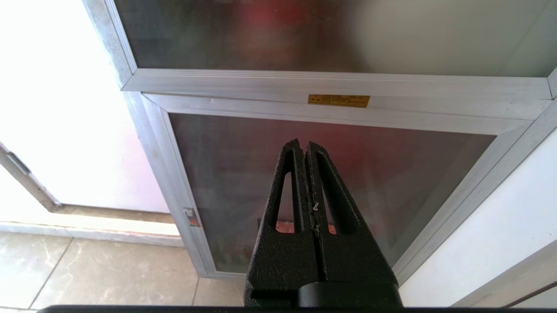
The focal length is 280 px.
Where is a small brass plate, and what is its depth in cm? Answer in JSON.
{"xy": [339, 101], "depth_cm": 41.2}
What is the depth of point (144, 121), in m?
0.474
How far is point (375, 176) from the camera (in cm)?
54.9
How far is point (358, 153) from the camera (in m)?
0.500
